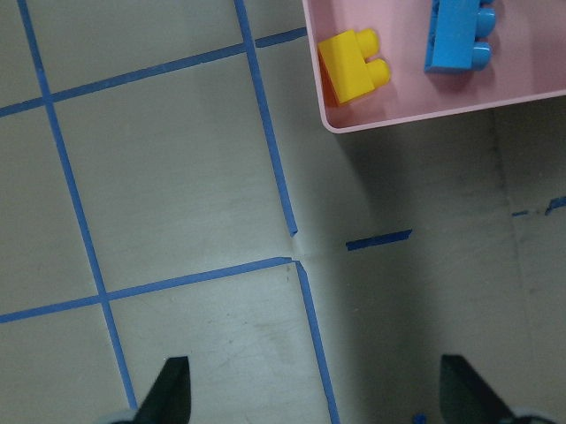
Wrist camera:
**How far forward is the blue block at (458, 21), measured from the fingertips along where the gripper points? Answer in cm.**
25.8 cm

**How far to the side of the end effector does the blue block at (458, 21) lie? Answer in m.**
0.151 m right

